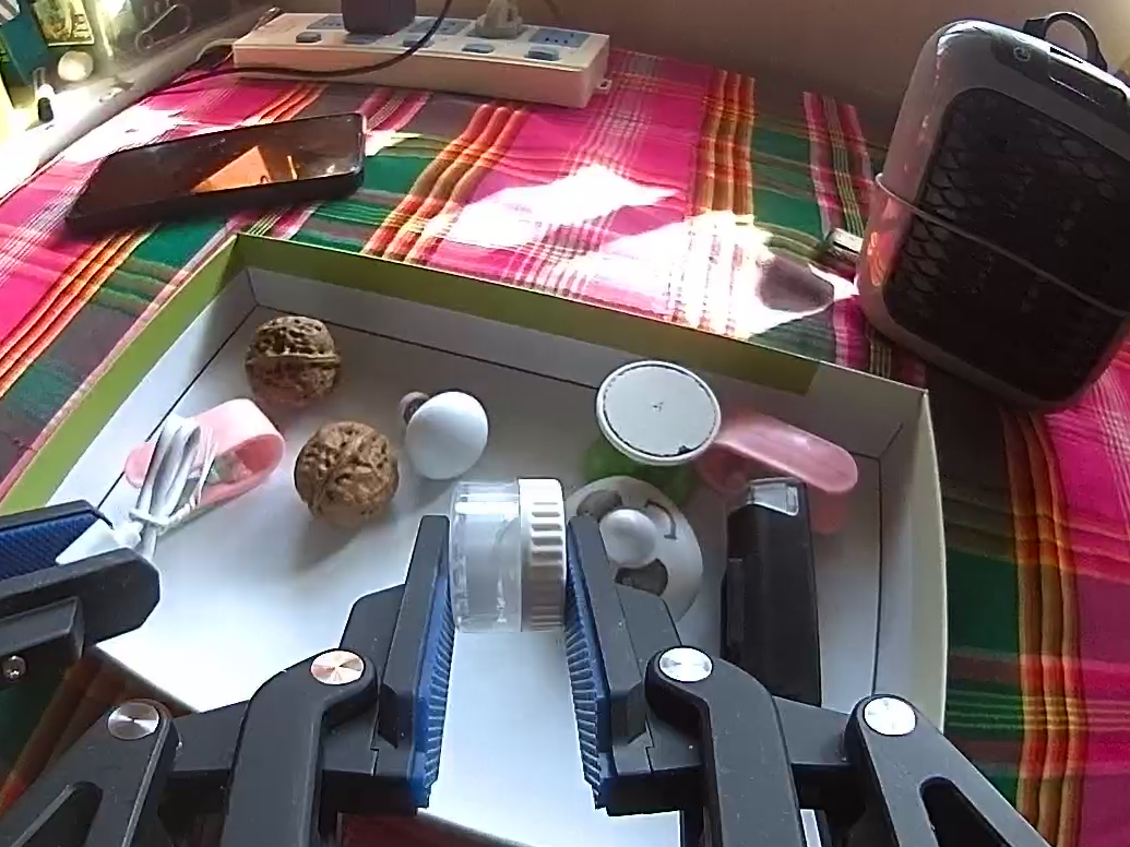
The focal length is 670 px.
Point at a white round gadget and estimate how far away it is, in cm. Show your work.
Position in the image: (659, 412)
Opposite edges: (596, 413), (721, 413)
Size in pixels = 721 - 596 = 125 px
Actual size ≈ 3.4 cm
Depth = focal length · actual size / size in pixels = 670 · 3.4 / 125 = 18.2 cm
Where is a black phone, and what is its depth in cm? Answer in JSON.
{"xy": [289, 160], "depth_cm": 31.0}
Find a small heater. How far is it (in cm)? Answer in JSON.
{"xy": [1030, 190], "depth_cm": 16.5}
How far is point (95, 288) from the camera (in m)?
0.264
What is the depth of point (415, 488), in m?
0.195
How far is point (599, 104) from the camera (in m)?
0.380
